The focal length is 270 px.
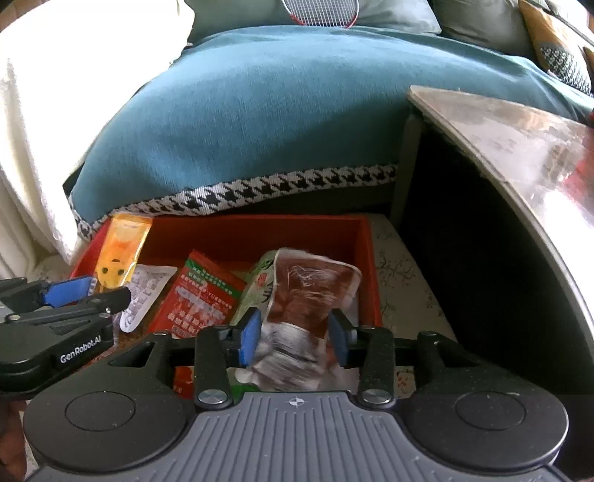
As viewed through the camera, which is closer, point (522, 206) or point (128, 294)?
point (522, 206)

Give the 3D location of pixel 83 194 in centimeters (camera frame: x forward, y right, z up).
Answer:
(23.6, -23.4, 6.3)

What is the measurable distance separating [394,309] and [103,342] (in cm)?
23.9

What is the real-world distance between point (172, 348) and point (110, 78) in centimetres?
36.6

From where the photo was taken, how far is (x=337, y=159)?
252 mm

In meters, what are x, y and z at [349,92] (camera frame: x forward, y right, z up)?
(0.219, 0.050, 0.145)

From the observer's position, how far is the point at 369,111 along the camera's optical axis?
226mm

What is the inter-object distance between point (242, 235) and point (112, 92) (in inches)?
10.51

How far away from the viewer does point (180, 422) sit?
0.150ft

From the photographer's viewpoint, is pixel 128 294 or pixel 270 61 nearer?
pixel 128 294

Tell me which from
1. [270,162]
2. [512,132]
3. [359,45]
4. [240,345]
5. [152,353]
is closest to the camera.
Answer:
[152,353]

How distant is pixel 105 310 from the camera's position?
0.144m

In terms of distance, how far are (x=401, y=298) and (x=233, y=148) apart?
212mm

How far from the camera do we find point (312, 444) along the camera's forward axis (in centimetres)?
4.3

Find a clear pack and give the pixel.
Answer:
[310, 293]

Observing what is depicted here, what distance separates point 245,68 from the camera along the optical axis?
9.24 inches

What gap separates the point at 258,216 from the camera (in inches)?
9.78

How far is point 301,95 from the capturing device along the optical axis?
21.9cm
